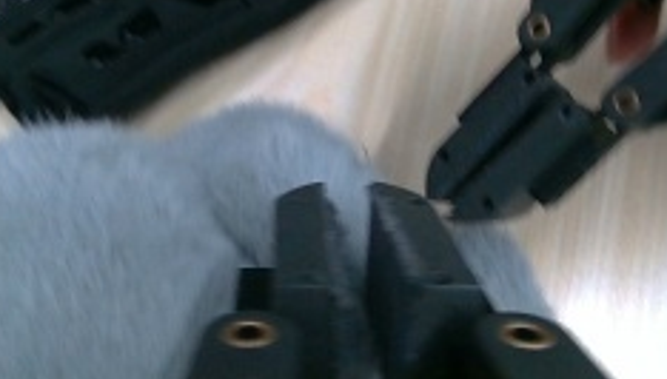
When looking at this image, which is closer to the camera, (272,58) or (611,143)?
(611,143)

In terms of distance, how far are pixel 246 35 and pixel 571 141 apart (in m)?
0.121

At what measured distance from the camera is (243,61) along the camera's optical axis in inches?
8.68

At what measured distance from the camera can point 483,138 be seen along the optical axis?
151mm

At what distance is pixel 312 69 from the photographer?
22.0cm

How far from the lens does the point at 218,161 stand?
0.158 metres

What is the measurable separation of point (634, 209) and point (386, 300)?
14.2 centimetres

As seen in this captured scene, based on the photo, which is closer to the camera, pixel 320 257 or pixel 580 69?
pixel 320 257

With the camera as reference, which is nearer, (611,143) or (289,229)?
(289,229)

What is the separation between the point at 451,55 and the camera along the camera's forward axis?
22.8 cm

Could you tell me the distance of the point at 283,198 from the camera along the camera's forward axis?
0.396ft

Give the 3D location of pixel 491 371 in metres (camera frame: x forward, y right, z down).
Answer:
(0.066, 0.017, 0.019)

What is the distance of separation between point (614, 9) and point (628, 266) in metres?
0.082

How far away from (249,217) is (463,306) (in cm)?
7.1

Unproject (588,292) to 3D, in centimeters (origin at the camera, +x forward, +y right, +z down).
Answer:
(18.6, 7.5, 3.0)

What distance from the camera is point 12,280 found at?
0.338 ft

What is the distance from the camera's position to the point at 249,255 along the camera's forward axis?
0.133 metres

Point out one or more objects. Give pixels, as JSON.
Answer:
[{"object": "grey mitten", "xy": [75, 252]}]
